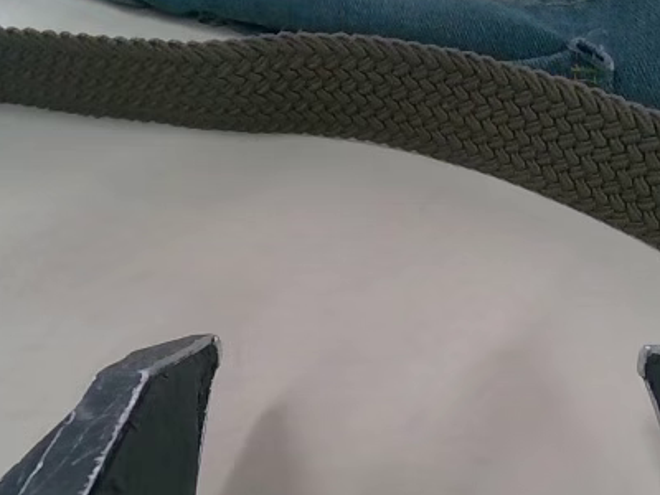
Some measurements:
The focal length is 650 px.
Operator: I'd like the distance from the camera to the belt at <560, 122>.
A. 3.0 inches B. 13.2 inches C. 6.3 inches D. 27.9 inches
Robot: C. 6.3 inches
Operator: How far does the spot at <292, 129> lie from the point of view of this shot?
A. 4.6 inches B. 7.5 inches
Robot: B. 7.5 inches
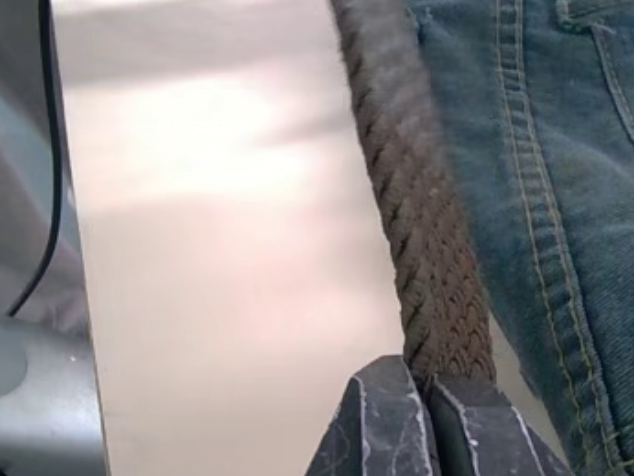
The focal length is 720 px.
Operator: I'd like the distance from the camera to the spot at <284, 220>.
A. 5.3 inches B. 19.3 inches C. 36.8 inches D. 10.1 inches
Robot: D. 10.1 inches
Operator: How far does the dark brown braided belt at <402, 162> lie from the point of view of this shot?
A. 1.8 inches B. 3.9 inches C. 0.4 inches D. 0.8 inches
Robot: B. 3.9 inches
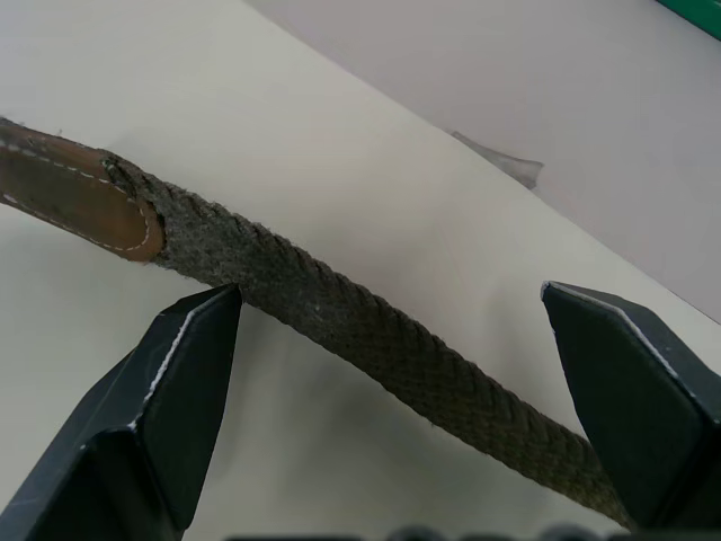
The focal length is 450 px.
Operator: I'd like the distance from the camera to the belt at <372, 344>.
A. 5.8 inches B. 3.6 inches
Robot: B. 3.6 inches
Operator: How far does the spot at <620, 461> lie from the point of view of this shot?
A. 5.3 inches B. 9.6 inches C. 2.9 inches
Robot: C. 2.9 inches
